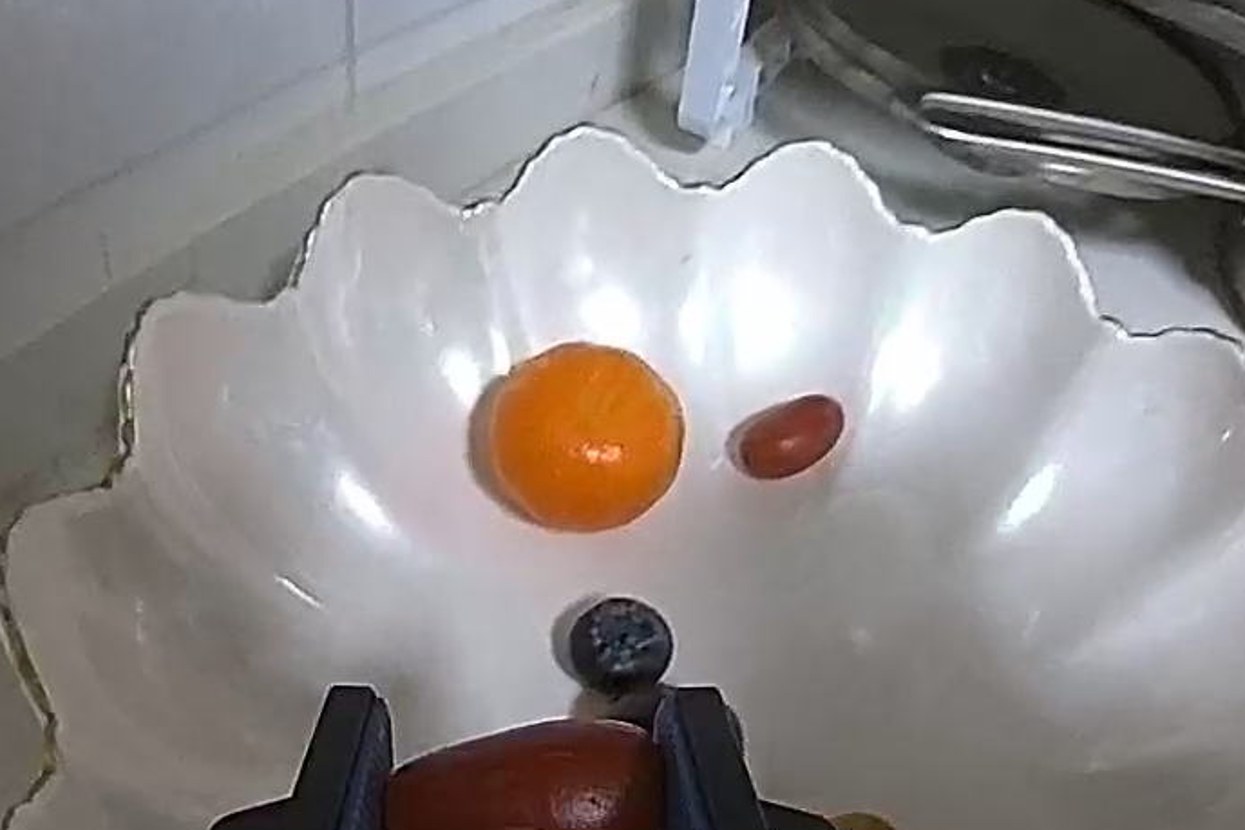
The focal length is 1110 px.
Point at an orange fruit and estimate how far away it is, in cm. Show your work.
Location: (579, 427)
Edges: (482, 436), (683, 436)
Size in pixels = 683 - 482 = 201 px
Real size ≈ 4.6 cm
Distance from the camera = focal length * real size / size in pixels = 1110 * 4.6 / 201 = 25.4 cm
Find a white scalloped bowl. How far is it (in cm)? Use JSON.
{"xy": [1032, 624], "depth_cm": 25.0}
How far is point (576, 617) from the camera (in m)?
0.249
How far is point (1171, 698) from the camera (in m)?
0.224
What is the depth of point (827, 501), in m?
0.277
